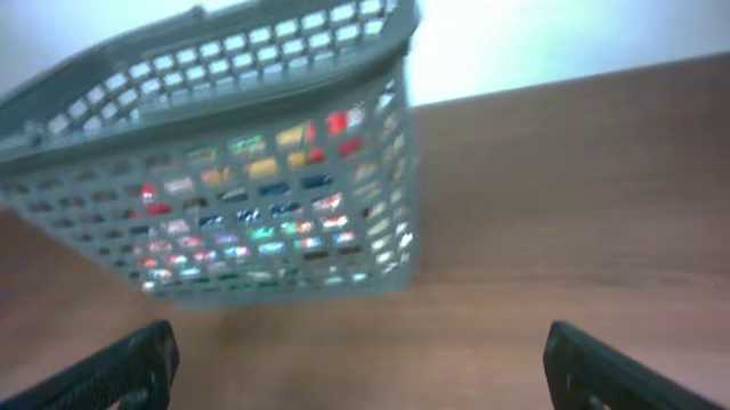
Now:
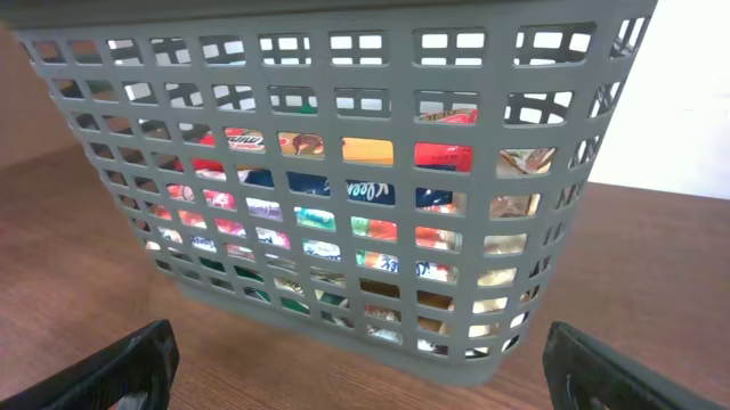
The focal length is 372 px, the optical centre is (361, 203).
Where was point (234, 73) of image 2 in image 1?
[170, 171]
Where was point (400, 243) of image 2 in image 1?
[315, 228]
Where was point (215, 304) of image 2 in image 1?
[210, 304]
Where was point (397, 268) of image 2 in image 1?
[321, 242]
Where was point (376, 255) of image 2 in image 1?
[306, 239]
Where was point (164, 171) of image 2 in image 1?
[141, 236]
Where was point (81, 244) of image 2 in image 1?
[73, 303]
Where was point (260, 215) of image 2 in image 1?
[222, 241]
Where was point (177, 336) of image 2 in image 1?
[193, 337]
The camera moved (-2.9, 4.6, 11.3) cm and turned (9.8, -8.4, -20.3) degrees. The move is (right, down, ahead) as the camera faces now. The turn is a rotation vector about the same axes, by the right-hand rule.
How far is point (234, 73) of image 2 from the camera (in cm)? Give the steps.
Same point in image 1: (170, 171)
Lens distortion: small
With the camera's turn undone = (170, 171) rotated by (-9.8, 8.4, 20.3) degrees = (246, 183)
Disparity in y = 183 - 73 = 110 px
Pixels from centre = 183 - 203 = -20 px
Depth = (focal length * move down - pixels from centre * move ahead) / disparity = (372 * 4.6 - (-20) * 11.3) / 110 = (1711.2 - (-226)) / 110 = 1937.2 / 110 = 17.6 cm
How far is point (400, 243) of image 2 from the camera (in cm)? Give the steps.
Same point in image 1: (315, 228)
Lens distortion: small
With the camera's turn undone = (315, 228) rotated by (-9.8, 8.4, 20.3) degrees = (351, 283)
Disparity in x = 351 - 400 = -49 px
Pixels from centre = 351 - 361 = -10 px
Depth = (focal length * move right - pixels from centre * move ahead) / disparity = (372 * (-2.9) - (-10) * 11.3) / (-49) = (-1078.8 - (-113)) / (-49) = -965.8 / (-49) = 19.7 cm
